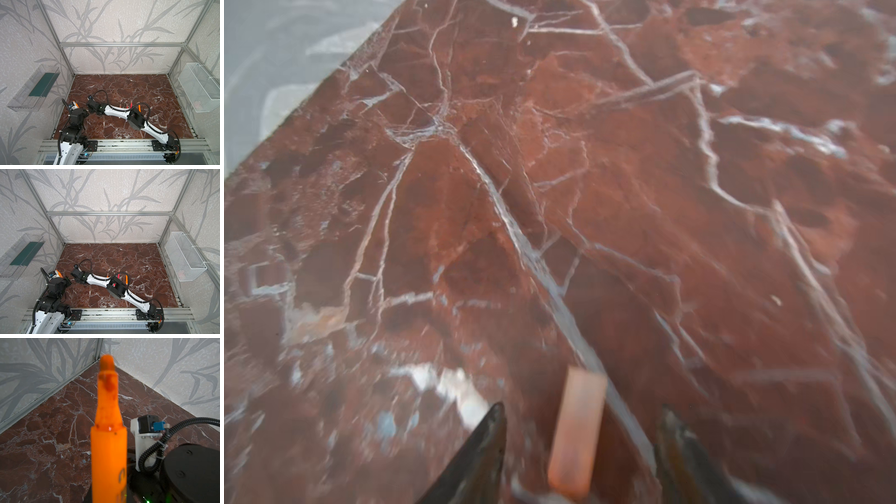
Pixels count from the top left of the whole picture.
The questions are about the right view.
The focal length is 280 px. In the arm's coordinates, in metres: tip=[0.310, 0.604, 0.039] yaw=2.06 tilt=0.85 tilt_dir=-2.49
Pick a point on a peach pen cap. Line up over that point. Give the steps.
Peach pen cap: pixel (578, 432)
Where the gripper would land: (580, 411)
Gap right in the picture ≈ -0.002 m
Gap up in the picture ≈ -0.007 m
Picture right, in the arm's axes = (cos(yaw), sin(yaw)) = (cos(2.06), sin(2.06)) = (-0.470, 0.883)
Picture up, in the arm's axes = (-sin(yaw), cos(yaw)) = (-0.883, -0.470)
Move = gap right × picture right + gap up × picture up = -0.002 × (-0.470, 0.883) + (-0.007) × (-0.883, -0.470) = (0.007, 0.002) m
New position = tip + move = (0.310, 0.604) + (0.007, 0.002) = (0.317, 0.606) m
Length of the move = √(0.007² + 0.002²) = 0.007 m
Lined up already (within 0.02 m)? 0.007 < 0.02, so yes
